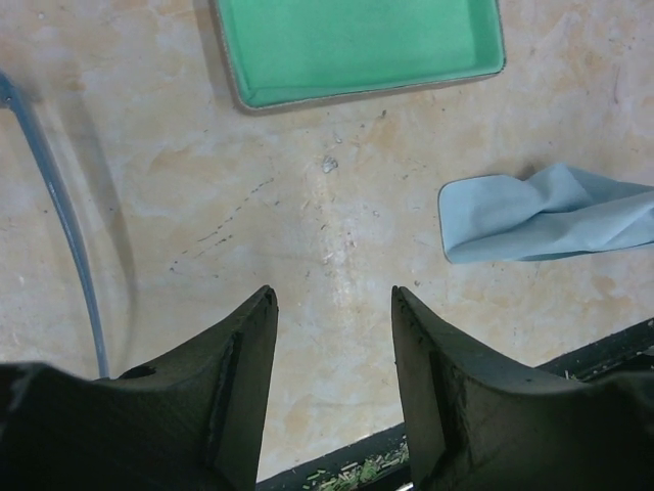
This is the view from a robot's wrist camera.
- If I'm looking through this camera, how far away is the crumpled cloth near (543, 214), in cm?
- I'd estimate 25.1 cm.
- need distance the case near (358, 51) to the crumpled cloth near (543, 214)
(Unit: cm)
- Around 15.1 cm, point to point.
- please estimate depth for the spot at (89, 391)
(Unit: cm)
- 4.2 cm or so.
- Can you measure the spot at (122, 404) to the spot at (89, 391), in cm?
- About 0.5 cm apart.
